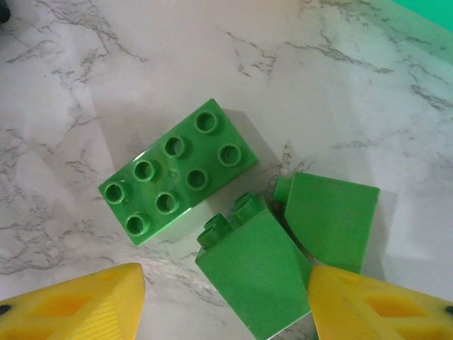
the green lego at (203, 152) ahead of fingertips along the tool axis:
3.4 cm
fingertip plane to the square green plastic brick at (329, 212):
0.9 cm
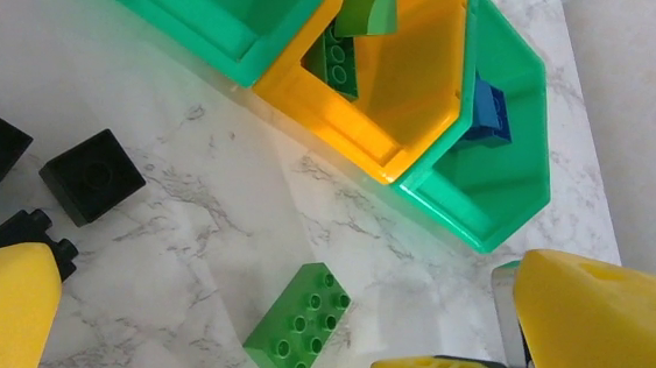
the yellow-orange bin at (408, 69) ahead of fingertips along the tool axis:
26.2 cm
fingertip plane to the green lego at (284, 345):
8.3 cm
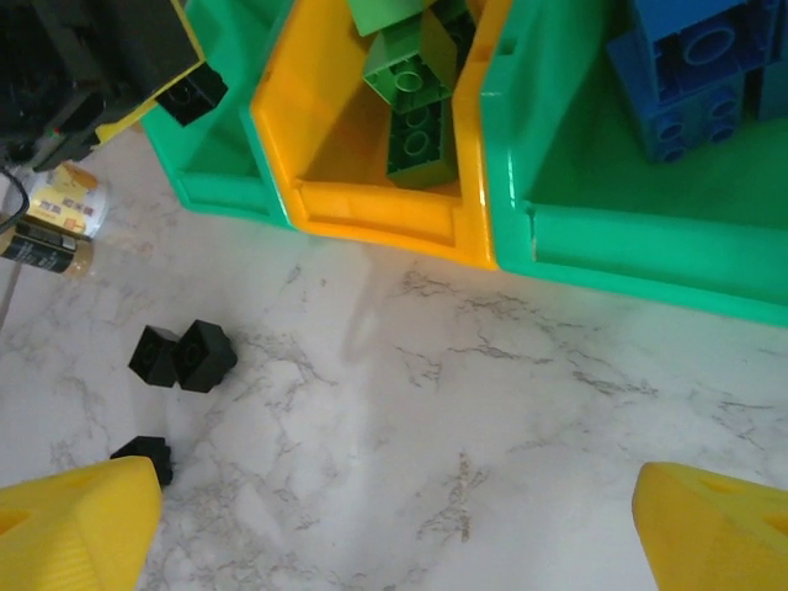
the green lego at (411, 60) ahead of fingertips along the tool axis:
17.5 cm
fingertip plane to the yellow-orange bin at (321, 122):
19.9 cm
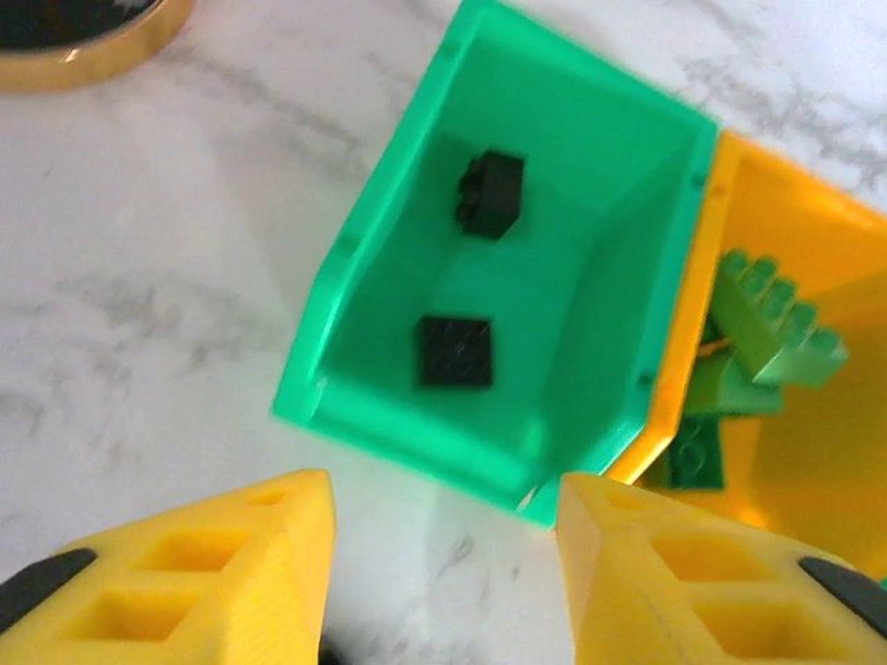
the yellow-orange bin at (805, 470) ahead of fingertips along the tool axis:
11.3 cm
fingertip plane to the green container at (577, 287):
18.4 cm
